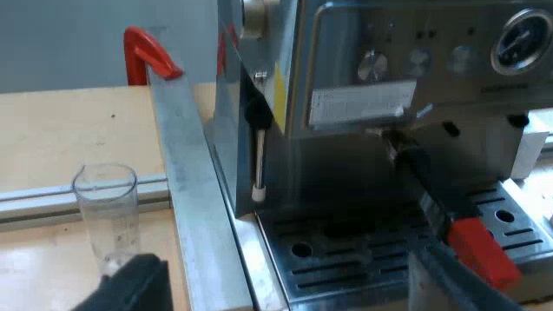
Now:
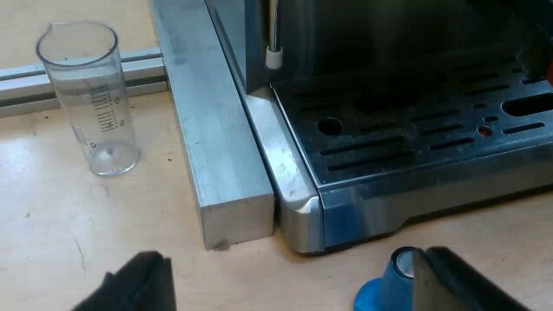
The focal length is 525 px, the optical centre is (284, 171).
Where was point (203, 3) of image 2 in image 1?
[204, 138]
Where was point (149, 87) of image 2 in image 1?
[154, 205]
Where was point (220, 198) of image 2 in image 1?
[209, 309]
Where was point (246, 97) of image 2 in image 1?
[235, 221]
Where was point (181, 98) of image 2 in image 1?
[182, 221]
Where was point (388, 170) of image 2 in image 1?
[346, 289]
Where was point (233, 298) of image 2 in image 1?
out of view
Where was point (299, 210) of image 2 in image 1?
out of view
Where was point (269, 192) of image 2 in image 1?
[249, 304]
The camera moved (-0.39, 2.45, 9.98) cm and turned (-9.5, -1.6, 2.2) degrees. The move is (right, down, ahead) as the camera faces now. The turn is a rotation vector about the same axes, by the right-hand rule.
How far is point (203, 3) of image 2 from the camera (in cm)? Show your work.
In image 1: (204, 138)
Lens distortion: small
With the camera's turn undone = (204, 138) rotated by (9.5, 1.6, -2.2) degrees = (214, 52)
Disparity in y = 52 - 3 = 49 px
Pixels from centre = 52 - 171 = -119 px
Depth = (focal length * move down - pixels from centre * move ahead) / disparity = (525 * 2.45 - (-119) * 9.98) / 49 = (1286.25 - (-1187.62)) / 49 = 2473.87 / 49 = 50.5 cm
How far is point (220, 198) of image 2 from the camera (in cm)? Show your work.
In image 1: (209, 309)
Lens distortion: small
With the camera's turn undone = (209, 309) rotated by (9.5, 1.6, -2.2) degrees = (229, 221)
Disparity in y = 221 - 198 = 23 px
Pixels from centre = 221 - 171 = 50 px
Depth = (focal length * move down - pixels from centre * move ahead) / disparity = (525 * 2.45 - 50 * 9.98) / 23 = (1286.25 - 499) / 23 = 787.25 / 23 = 34.2 cm
